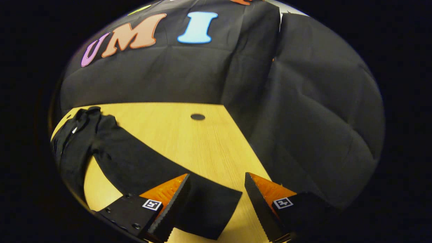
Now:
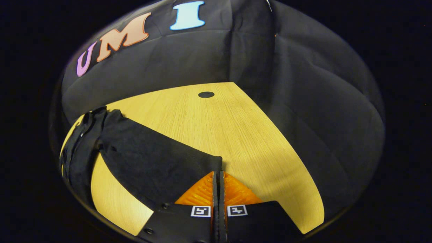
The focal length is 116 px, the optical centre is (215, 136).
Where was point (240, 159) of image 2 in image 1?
[224, 182]
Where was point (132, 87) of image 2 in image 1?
[128, 93]
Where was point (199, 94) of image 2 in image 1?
[191, 116]
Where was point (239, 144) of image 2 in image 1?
[223, 168]
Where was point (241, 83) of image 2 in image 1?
[230, 108]
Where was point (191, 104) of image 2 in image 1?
[183, 125]
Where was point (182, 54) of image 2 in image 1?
[182, 71]
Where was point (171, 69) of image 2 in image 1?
[169, 83]
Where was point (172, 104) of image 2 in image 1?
[165, 121]
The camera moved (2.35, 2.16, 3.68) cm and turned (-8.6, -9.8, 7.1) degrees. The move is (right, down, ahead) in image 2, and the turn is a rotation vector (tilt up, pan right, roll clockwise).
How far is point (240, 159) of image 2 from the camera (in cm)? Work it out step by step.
In image 1: (224, 182)
Lens distortion: too large to triangulate
Estimated depth ≈ 18.6 cm
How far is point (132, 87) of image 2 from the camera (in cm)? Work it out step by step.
In image 1: (128, 93)
Lens distortion: too large to triangulate
Estimated depth ≈ 43.6 cm
